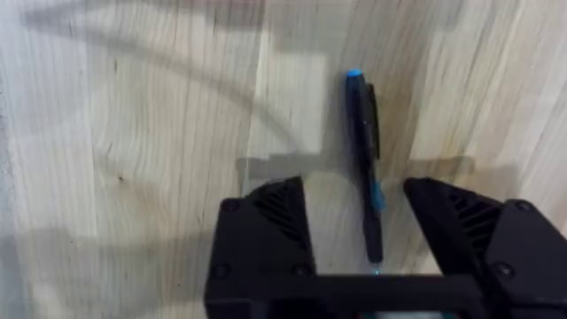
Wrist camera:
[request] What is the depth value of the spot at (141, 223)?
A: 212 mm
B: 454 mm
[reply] A
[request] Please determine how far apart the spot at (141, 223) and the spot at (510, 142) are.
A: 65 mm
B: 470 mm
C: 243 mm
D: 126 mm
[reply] C
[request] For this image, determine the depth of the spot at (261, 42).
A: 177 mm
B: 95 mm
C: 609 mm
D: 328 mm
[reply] A
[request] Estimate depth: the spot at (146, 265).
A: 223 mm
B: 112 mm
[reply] A
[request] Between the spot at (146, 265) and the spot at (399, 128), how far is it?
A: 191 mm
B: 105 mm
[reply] A
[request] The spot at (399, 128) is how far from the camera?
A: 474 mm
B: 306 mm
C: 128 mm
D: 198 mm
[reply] D
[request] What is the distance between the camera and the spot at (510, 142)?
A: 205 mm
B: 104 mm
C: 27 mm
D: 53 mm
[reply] A
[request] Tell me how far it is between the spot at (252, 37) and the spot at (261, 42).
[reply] 6 mm.
